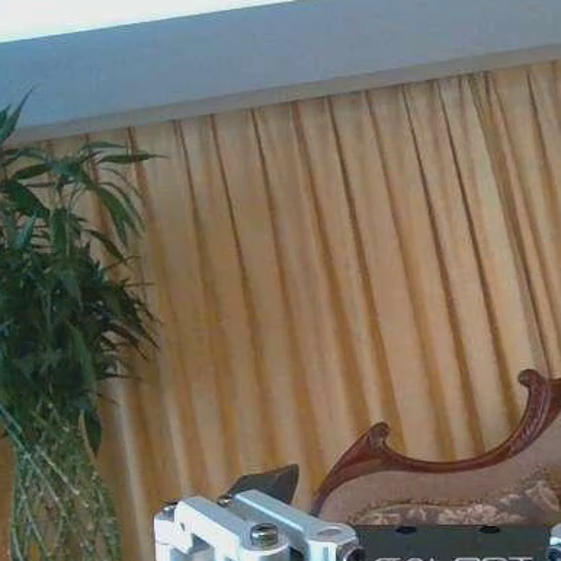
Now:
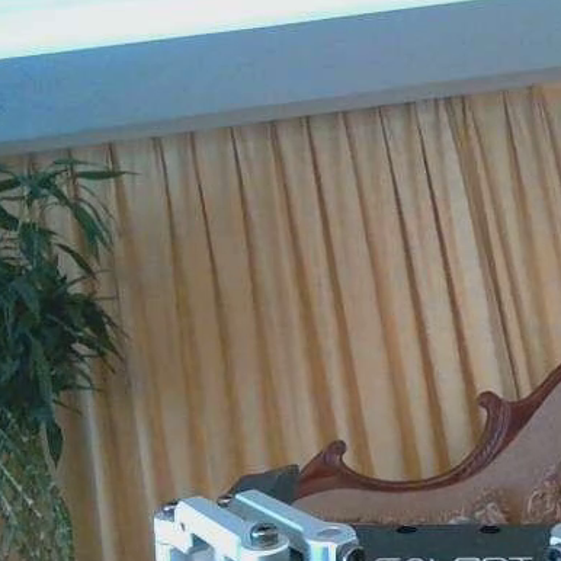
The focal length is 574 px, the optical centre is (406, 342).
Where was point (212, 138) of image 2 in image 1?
[233, 120]
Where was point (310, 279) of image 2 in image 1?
[338, 262]
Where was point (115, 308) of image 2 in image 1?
[146, 295]
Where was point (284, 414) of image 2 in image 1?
[316, 399]
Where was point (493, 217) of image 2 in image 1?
[520, 194]
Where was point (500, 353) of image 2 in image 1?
[532, 332]
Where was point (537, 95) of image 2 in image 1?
[560, 69]
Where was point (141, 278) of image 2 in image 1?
[166, 264]
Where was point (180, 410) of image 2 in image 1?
[211, 398]
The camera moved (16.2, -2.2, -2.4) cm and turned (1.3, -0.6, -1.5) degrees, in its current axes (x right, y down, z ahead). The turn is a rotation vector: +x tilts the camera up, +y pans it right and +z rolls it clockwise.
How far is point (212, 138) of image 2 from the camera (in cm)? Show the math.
In image 1: (233, 120)
Lens distortion: small
Without the rotation = (233, 120) rotated by (-1.3, 0.6, 1.5) degrees = (247, 131)
Shift in x = 247 - 212 = 35 px
Pixels from centre = 247 - 406 = -159 px
Depth = (focal length × move right - pixels from centre × move ahead) / shift = (574 × 16.2 - (-159) × (-2.4)) / 35 = (9298.8 - 381.6) / 35 = 8917.2 / 35 = 254.8 cm
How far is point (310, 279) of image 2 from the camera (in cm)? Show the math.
In image 1: (338, 262)
Lens distortion: small
Without the rotation = (338, 262) rotated by (-1.3, 0.6, 1.5) degrees = (346, 274)
Shift in x = 346 - 310 = 36 px
Pixels from centre = 346 - 406 = -60 px
Depth = (focal length × move right - pixels from centre × move ahead) / shift = (574 × 16.2 - (-60) × (-2.4)) / 36 = (9298.8 - 144) / 36 = 9154.8 / 36 = 254.3 cm
